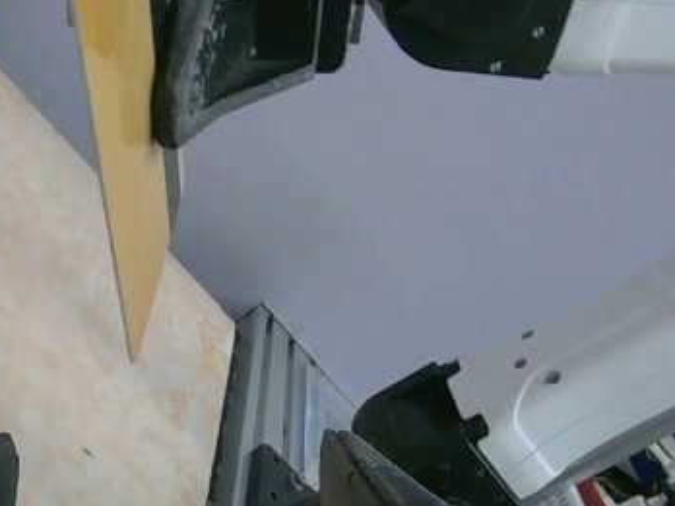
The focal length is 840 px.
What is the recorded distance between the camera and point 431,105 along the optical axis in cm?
71.8

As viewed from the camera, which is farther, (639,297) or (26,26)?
(26,26)

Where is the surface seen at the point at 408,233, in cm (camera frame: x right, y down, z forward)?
(5.7, -1.5, 75.7)

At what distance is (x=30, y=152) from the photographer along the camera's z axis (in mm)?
564

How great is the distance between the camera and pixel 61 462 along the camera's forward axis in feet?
1.25

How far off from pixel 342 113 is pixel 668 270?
33.8 centimetres

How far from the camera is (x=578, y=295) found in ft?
2.58

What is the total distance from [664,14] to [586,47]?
2.8 cm

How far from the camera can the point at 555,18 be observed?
31.5 cm

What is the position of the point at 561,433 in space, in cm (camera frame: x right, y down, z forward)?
(10.6, 8.8, 42.8)

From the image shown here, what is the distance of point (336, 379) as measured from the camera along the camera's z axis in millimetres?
806

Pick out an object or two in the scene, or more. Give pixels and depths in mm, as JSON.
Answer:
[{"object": "orange-gold card", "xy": [123, 125], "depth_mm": 136}]

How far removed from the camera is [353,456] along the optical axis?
0.12 m

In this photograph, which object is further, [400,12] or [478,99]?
[478,99]

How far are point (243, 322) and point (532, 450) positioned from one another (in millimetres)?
371

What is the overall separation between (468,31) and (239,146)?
0.44 metres

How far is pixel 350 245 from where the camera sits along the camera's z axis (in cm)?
75.8

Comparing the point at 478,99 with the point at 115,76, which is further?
the point at 478,99
